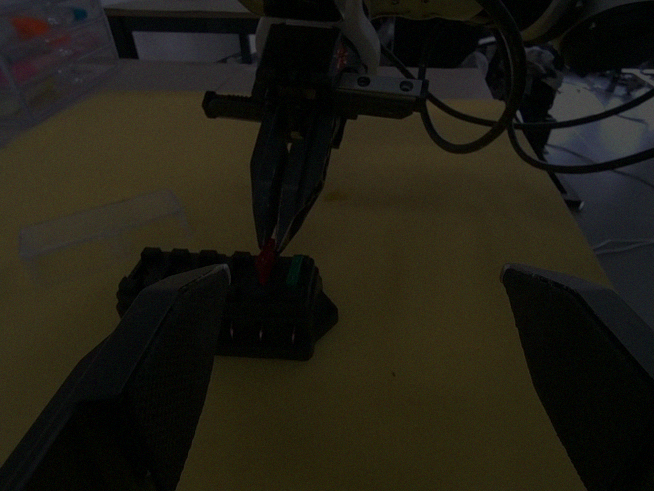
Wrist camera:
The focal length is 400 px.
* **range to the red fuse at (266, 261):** 179 mm.
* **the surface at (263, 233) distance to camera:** 185 mm.
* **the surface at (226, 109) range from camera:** 244 mm.
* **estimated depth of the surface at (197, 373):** 80 mm.
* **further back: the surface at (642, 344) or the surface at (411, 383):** The surface at (411, 383).
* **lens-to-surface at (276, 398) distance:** 161 mm.
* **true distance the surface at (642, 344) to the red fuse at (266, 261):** 140 mm.
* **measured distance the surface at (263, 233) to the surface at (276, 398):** 72 mm.
